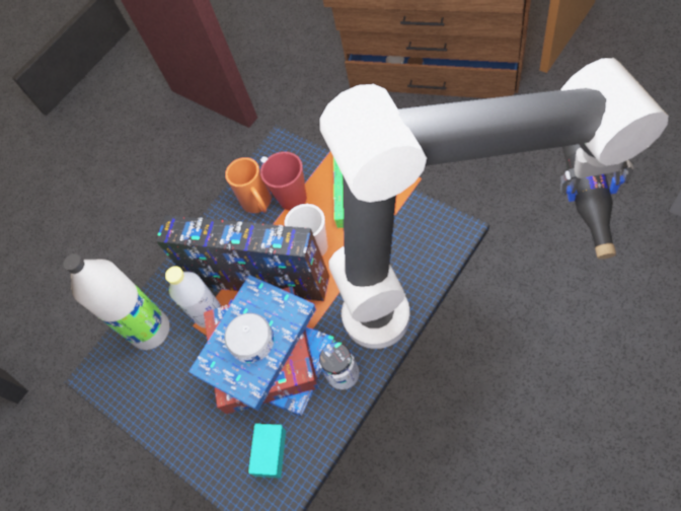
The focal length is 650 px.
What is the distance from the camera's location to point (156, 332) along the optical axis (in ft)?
4.162

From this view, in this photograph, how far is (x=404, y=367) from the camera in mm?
2145

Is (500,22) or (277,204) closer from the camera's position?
(277,204)

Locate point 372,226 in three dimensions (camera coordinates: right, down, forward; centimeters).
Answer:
(4.4, -4.0, 89.8)

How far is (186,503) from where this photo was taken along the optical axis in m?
2.048

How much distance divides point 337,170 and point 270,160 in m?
0.149

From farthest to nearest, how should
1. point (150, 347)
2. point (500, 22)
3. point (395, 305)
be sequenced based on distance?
point (500, 22)
point (150, 347)
point (395, 305)

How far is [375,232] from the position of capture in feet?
2.989

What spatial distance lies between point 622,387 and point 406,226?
109.3 centimetres

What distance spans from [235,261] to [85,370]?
16.25 inches

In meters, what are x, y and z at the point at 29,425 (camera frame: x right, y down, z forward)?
(-1.109, 0.606, 2.257)

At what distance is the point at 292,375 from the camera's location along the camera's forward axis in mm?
1150

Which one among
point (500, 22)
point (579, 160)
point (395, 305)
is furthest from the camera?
point (500, 22)

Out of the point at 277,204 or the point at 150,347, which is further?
the point at 277,204

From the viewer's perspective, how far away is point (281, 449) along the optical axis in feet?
3.758

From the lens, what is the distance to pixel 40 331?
95.73 inches

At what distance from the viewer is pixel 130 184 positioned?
8.844ft

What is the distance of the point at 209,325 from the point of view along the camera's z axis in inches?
48.10

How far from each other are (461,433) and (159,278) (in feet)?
3.676

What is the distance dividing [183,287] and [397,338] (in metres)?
0.407

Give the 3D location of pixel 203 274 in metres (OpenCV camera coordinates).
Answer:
(-0.275, 0.038, 1.281)

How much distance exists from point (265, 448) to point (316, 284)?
0.310 metres

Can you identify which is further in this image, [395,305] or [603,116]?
[395,305]
